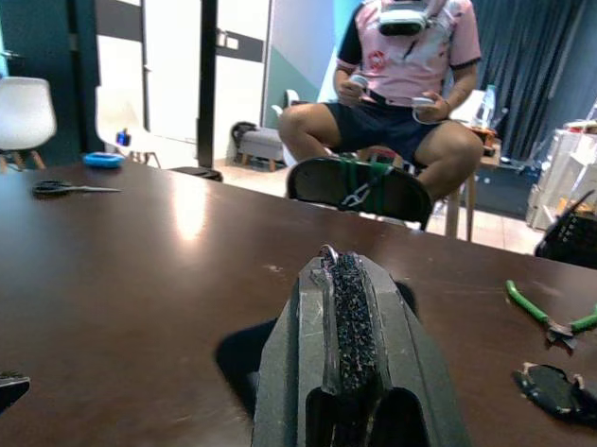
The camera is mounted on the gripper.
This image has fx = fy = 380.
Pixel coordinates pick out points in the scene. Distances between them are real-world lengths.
point-to-point distance point (x=215, y=319)–point (x=136, y=399): 10.5 cm
closest to lens, point (x=486, y=291) or point (x=136, y=399): Point (x=136, y=399)
point (x=265, y=282) / point (x=319, y=344) distance: 37.0 cm
point (x=174, y=317) distance from viewpoint: 36.1 cm
distance point (x=174, y=317) to point (x=486, y=291): 36.2 cm
range to point (x=215, y=319): 36.2 cm
